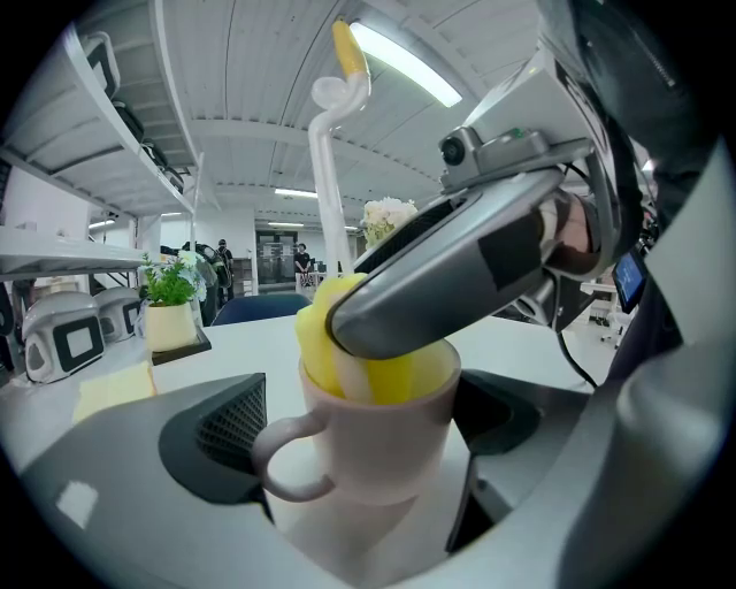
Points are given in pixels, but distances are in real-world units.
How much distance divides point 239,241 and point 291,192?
192.5 cm

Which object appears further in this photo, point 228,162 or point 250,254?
point 250,254

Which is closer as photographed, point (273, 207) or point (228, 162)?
point (228, 162)

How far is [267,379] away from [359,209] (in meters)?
4.593

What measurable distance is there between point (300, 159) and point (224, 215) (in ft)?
8.545

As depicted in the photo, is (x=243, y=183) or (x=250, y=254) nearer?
(x=243, y=183)

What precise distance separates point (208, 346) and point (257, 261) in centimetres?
439.9

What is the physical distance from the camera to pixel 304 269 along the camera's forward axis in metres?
4.066

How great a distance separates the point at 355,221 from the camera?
421.1 centimetres

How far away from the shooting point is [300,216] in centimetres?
403.4

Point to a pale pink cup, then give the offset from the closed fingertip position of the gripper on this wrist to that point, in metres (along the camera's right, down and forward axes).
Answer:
(373, 443), offset (-0.005, -0.005, -0.065)

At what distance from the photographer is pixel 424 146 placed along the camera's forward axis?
2.242 m

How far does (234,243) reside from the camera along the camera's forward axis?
3.625 m

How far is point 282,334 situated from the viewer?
1.142ft

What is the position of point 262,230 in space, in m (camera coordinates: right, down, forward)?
(-2.504, -1.539, 3.833)

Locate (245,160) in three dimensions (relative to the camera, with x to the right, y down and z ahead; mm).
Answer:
(-2041, -2291, 2216)

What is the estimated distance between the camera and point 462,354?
24.5cm

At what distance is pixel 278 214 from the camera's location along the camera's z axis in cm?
389.8
